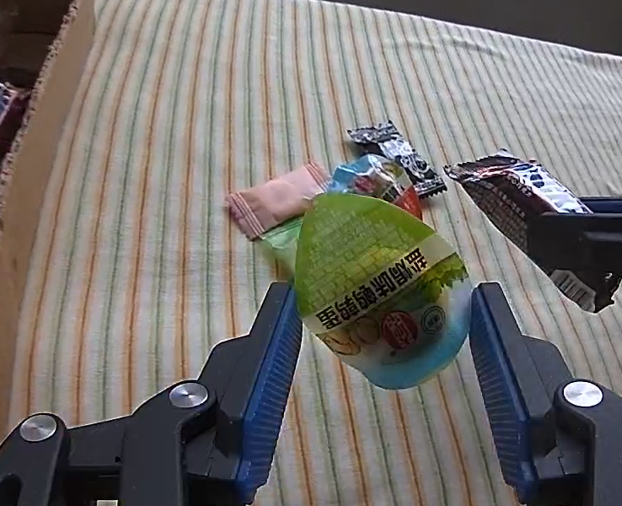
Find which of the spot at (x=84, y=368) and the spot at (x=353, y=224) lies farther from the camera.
the spot at (x=84, y=368)
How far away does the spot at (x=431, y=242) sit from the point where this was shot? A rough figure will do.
12 cm
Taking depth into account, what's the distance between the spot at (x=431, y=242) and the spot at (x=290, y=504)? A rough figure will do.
10 cm
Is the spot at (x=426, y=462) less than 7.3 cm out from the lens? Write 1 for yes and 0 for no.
0
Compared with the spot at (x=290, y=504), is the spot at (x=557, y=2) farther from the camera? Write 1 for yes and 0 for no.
1
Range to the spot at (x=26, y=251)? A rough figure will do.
17 cm
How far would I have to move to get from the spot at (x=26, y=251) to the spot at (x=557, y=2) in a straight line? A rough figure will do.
87 cm
